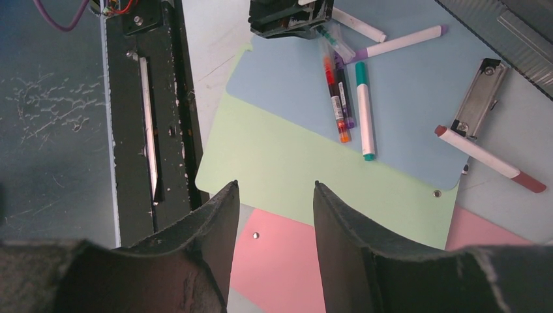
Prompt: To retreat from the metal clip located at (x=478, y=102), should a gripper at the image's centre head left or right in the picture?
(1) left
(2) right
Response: 1

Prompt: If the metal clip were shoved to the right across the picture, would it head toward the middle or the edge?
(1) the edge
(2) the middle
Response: 1

